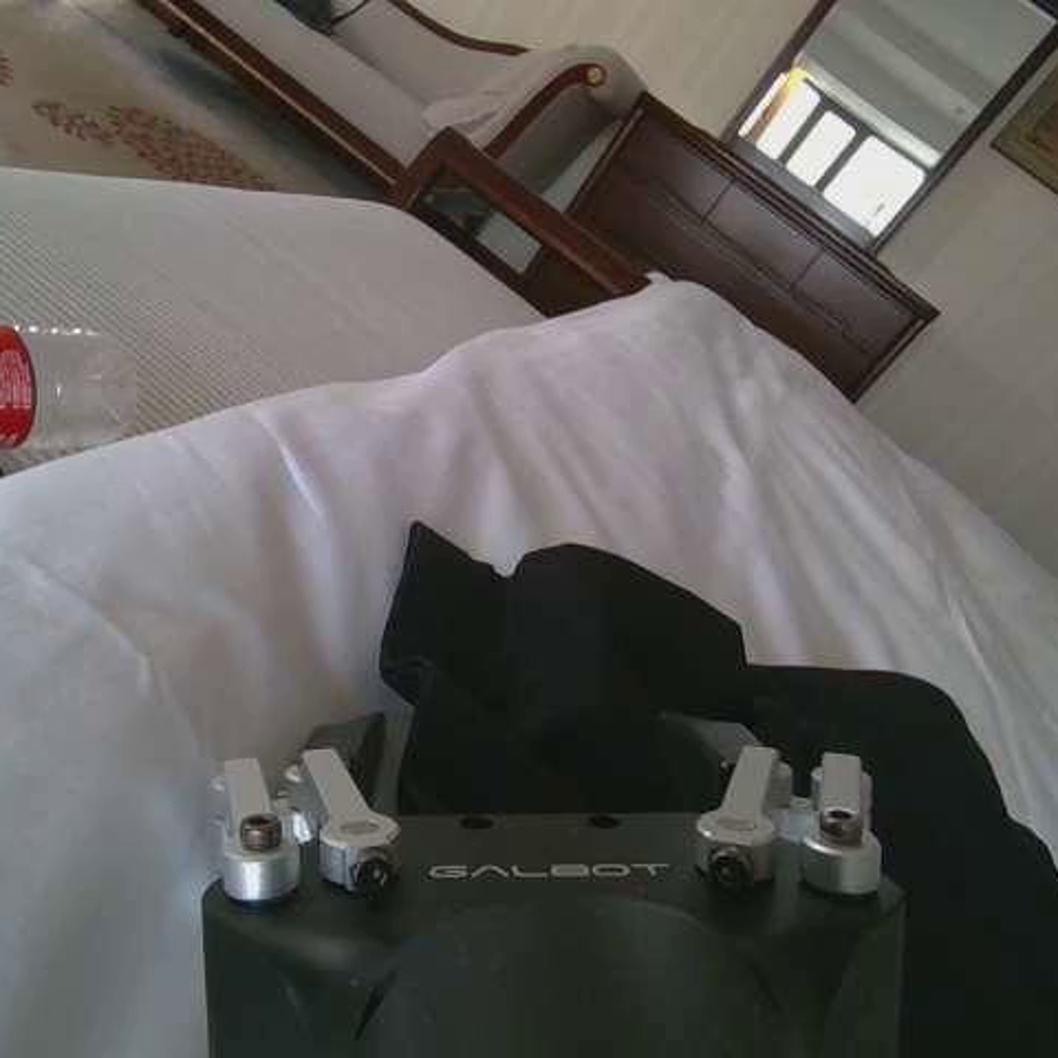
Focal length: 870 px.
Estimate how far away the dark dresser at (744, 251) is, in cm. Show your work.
True size ~ 114.5 cm
Edge pixels: (607, 152), (893, 358)
Apparent size = sqrt((893 - 607)**2 + (358 - 152)**2) = 352 px
Distance = focal length * true size / apparent size = 870 * 114.5 / 352 = 283.0 cm
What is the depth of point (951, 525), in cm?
105.3
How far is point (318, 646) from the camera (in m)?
0.204
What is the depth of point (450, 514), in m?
0.292
